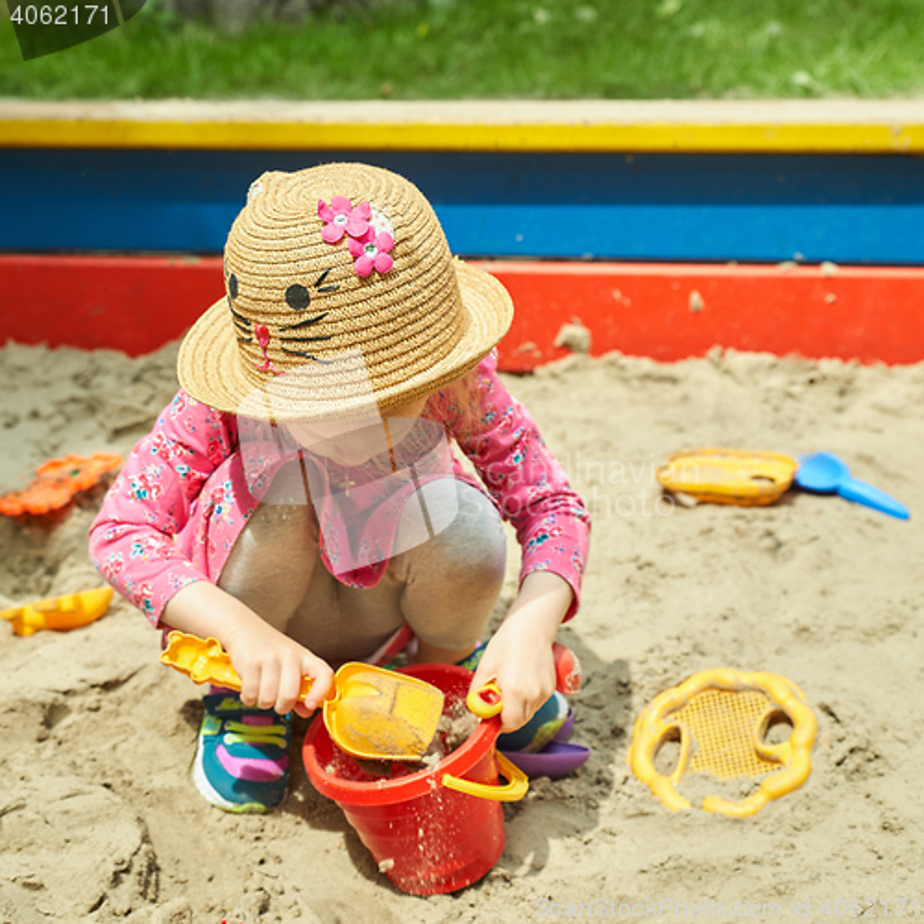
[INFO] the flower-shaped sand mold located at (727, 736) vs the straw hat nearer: The straw hat.
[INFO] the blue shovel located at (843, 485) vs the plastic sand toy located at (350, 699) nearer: The plastic sand toy.
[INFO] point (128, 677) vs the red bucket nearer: The red bucket.
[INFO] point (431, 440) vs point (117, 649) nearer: Point (431, 440).
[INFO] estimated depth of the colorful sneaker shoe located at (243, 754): 122 cm.
